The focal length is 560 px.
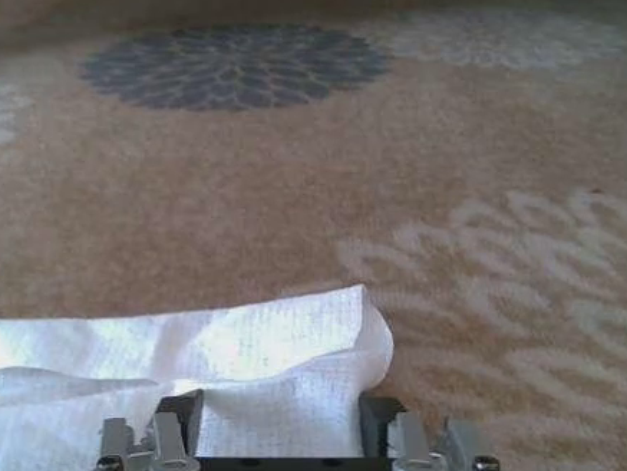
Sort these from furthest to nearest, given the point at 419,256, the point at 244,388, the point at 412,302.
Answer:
the point at 419,256 > the point at 412,302 > the point at 244,388

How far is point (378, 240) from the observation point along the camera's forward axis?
36.0 cm

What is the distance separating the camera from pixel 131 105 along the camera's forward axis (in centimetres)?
55.1

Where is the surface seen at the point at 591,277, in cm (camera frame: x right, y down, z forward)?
(15.7, 2.5, 33.4)

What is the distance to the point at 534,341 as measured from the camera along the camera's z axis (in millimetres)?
289

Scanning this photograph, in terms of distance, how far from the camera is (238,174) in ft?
1.406

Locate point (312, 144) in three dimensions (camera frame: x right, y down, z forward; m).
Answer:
(-0.002, -0.076, 0.477)

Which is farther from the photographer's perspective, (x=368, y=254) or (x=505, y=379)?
(x=368, y=254)

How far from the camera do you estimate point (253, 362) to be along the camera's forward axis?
25.0cm

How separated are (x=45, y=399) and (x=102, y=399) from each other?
3.3cm

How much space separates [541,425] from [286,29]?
0.678 meters

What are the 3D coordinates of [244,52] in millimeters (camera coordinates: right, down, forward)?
(-86, -226, 705)

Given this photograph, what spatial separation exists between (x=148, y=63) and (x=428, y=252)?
0.465 meters

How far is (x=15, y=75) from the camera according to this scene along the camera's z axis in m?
0.631

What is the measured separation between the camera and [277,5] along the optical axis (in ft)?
3.029

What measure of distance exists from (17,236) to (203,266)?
13.0 cm

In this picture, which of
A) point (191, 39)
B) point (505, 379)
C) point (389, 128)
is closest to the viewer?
point (505, 379)

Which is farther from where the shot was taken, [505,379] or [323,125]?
[323,125]

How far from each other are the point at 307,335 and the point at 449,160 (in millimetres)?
256

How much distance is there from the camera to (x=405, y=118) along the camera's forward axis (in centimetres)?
53.0

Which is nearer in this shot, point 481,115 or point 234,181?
point 234,181

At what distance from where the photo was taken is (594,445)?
9.36 inches

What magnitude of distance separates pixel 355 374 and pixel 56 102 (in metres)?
0.468
